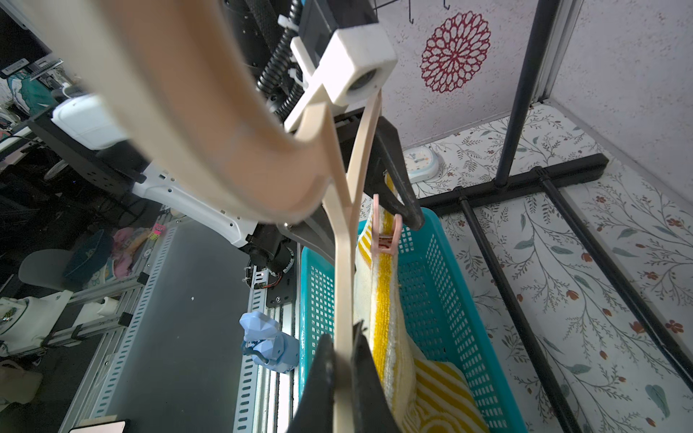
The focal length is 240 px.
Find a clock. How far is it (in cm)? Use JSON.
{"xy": [419, 157], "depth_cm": 63.8}
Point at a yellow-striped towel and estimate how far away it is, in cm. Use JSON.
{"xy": [434, 397], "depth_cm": 33.6}
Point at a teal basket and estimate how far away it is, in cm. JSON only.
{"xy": [446, 329], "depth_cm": 41.5}
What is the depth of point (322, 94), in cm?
12.3
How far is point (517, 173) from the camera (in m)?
0.56
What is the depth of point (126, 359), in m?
0.60
